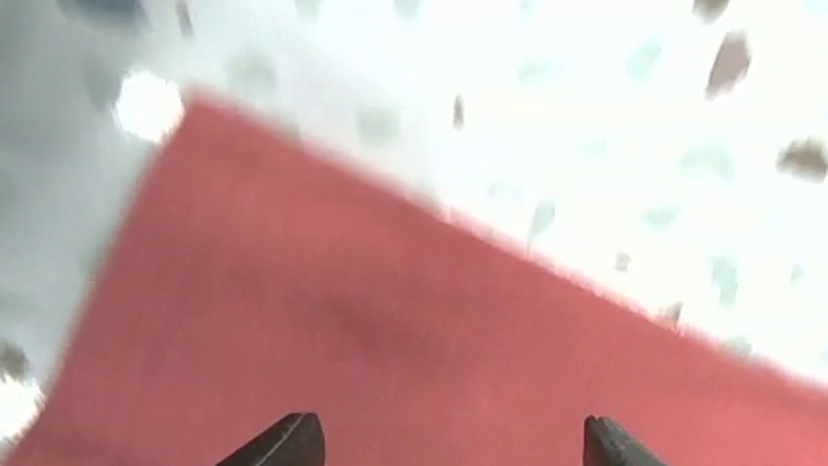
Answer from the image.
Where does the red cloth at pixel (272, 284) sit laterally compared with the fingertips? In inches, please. Left 1.9 in
